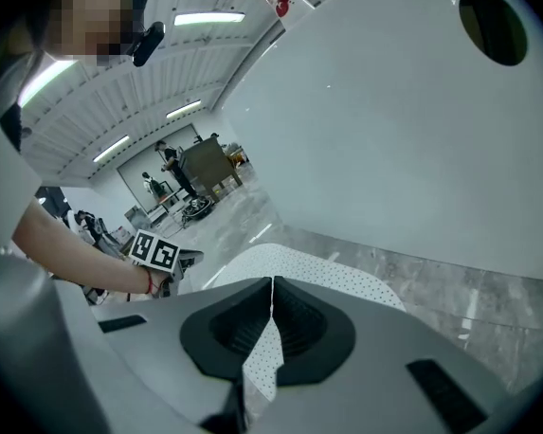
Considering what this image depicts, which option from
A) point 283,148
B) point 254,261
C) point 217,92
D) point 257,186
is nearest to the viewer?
point 283,148

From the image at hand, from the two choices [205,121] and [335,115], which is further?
[205,121]

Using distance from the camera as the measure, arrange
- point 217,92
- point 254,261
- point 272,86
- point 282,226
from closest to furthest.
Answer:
point 272,86, point 254,261, point 282,226, point 217,92

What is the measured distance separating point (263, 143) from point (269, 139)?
3.4 centimetres

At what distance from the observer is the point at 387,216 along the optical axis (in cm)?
28.0

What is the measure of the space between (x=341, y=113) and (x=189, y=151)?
70.57 inches

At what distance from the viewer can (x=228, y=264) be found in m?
0.653

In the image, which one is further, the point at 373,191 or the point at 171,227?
the point at 171,227

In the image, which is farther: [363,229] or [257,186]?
[257,186]

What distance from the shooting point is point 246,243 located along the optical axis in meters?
0.729

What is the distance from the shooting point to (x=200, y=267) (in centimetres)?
75.1

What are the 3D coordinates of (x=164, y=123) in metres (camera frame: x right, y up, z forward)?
(-4.047, 3.421, 4.014)

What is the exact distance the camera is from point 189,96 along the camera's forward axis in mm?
3158

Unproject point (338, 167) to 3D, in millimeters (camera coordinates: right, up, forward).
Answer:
(154, 113, 296)

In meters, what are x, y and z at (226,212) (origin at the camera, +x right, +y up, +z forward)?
(-0.407, 0.037, 1.278)

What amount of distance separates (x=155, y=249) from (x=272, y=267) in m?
0.380

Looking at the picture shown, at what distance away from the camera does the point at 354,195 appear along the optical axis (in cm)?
31.5

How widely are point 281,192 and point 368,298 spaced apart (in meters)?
0.432

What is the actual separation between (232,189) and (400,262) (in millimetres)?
2022

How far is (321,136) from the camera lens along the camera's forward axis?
0.897 feet

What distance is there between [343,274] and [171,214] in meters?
4.017

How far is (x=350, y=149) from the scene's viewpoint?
9.77 inches

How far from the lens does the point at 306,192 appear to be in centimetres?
43.5
